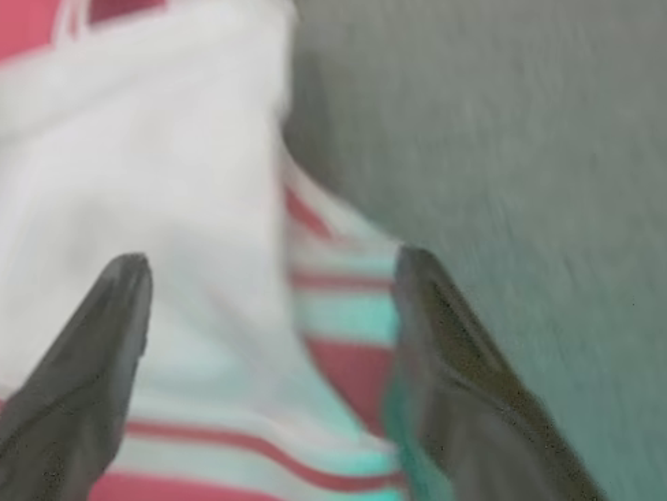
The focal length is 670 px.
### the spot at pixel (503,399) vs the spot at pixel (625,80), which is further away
The spot at pixel (625,80).

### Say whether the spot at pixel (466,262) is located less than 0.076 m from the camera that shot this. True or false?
False.

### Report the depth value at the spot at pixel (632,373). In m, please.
~0.134 m.

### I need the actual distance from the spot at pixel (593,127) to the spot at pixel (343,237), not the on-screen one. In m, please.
~0.060 m.

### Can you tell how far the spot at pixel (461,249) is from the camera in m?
~0.148 m.

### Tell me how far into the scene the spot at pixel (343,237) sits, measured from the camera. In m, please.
~0.137 m.

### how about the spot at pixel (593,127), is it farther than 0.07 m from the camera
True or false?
True.

